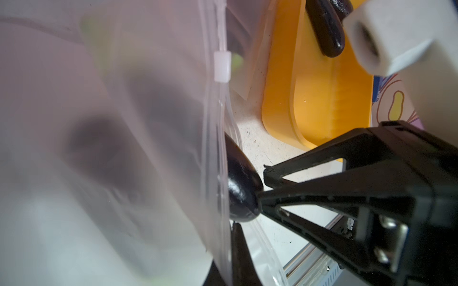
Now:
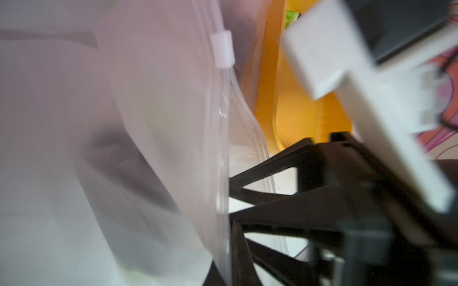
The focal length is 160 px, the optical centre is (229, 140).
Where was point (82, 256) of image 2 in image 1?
[38, 271]
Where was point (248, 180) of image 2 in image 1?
moved
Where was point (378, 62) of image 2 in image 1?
moved
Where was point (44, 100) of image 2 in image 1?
out of view
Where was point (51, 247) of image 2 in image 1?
out of view
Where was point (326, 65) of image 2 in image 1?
moved
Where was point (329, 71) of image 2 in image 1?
moved
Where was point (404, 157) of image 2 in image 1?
out of view
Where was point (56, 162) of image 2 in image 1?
out of view
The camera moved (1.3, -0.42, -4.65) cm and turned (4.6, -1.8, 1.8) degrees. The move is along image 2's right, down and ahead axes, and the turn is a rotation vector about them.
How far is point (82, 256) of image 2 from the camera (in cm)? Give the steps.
Match in image 1: (38, 271)
Lens distortion: small, but non-square pixels can throw off triangulation
Estimated depth: about 16.5 cm
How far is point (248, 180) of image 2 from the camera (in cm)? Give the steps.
Match in image 1: it moved, so can't triangulate
Estimated depth: about 13.0 cm
